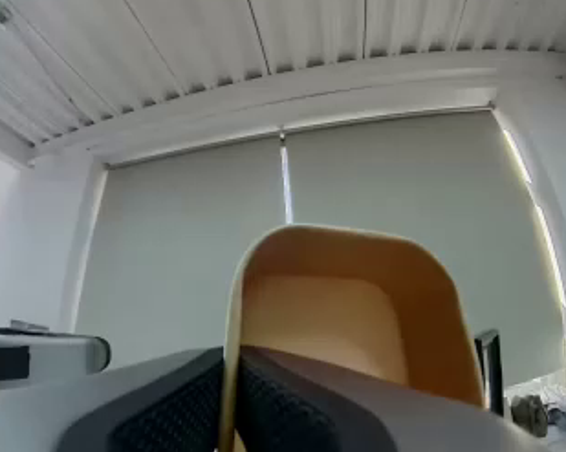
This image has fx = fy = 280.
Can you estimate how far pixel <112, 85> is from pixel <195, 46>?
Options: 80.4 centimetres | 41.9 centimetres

80.4 centimetres

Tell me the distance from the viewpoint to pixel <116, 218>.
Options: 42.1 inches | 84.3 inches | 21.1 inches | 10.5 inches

84.3 inches

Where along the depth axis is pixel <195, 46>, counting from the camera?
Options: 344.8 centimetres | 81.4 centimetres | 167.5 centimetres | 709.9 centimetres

167.5 centimetres

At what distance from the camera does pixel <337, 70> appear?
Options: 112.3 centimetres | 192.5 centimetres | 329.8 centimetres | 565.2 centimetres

192.5 centimetres

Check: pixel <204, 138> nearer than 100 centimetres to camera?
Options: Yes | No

No

